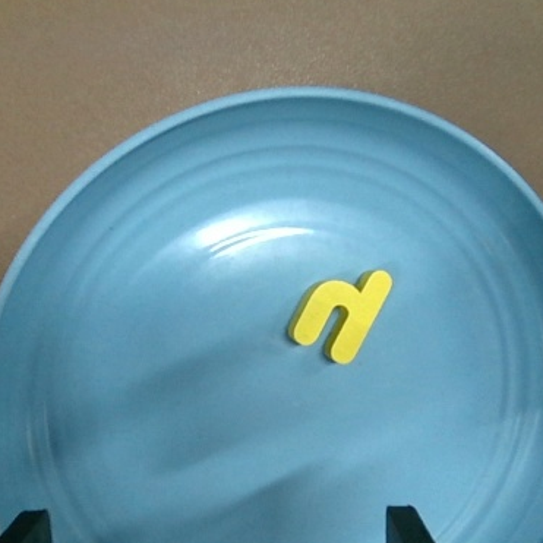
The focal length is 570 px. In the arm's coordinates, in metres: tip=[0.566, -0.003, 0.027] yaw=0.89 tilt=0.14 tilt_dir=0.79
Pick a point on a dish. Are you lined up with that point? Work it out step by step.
Dish: at (151, 395)
Where the gripper would land: (213, 475)
Error right in the picture ≈ -0.020 m
Error up in the picture ≈ 0.029 m
Picture right, in the arm's axes = (cos(yaw), sin(yaw)) = (cos(0.89), sin(0.89)) = (0.629, 0.777)
Picture up, in the arm's axes = (-sin(yaw), cos(yaw)) = (-0.777, 0.629)
Move = error right * picture right + error up * picture up = -0.020 * (0.629, 0.777) + 0.029 * (-0.777, 0.629) = (-0.035, 0.003) m
Target = tip + move = (0.566, -0.003) + (-0.035, 0.003) = (0.531, 0.000) m
Distance to move = sqrt((-0.035)^2 + 0.003^2) = 0.035 m
Lined up (within 0.02 m)? 0.035 >= 0.02, so no
